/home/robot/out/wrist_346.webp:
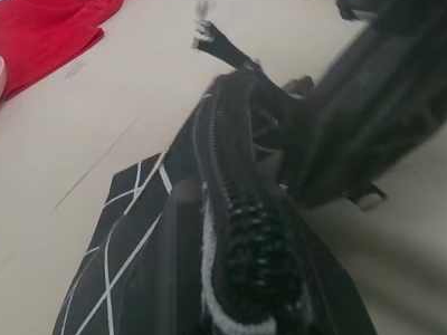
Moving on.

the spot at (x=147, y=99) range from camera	33 cm
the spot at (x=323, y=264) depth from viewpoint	7 cm
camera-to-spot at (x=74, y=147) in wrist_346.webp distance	32 cm
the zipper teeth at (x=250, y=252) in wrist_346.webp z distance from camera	6 cm
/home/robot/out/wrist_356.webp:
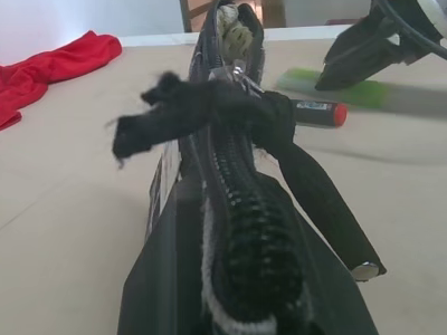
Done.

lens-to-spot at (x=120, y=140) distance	8 cm
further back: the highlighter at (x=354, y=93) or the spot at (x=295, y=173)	The highlighter at (x=354, y=93)
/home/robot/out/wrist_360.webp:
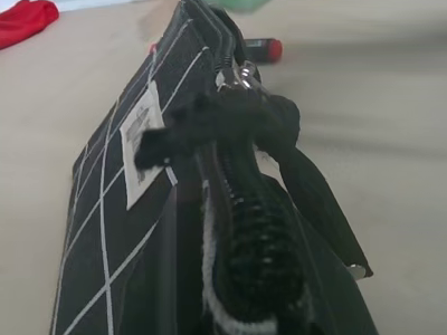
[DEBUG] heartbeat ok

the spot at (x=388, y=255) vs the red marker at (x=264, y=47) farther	The red marker at (x=264, y=47)
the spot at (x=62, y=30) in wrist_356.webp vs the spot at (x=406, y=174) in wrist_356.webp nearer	The spot at (x=406, y=174) in wrist_356.webp
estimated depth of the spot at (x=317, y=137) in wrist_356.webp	34 cm
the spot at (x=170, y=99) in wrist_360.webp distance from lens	15 cm
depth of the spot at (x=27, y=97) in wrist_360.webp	40 cm
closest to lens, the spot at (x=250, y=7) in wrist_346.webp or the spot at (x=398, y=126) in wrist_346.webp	The spot at (x=398, y=126) in wrist_346.webp
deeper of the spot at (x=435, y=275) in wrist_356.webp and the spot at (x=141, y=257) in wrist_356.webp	The spot at (x=435, y=275) in wrist_356.webp
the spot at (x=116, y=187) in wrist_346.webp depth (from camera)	26 cm
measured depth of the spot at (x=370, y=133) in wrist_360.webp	24 cm
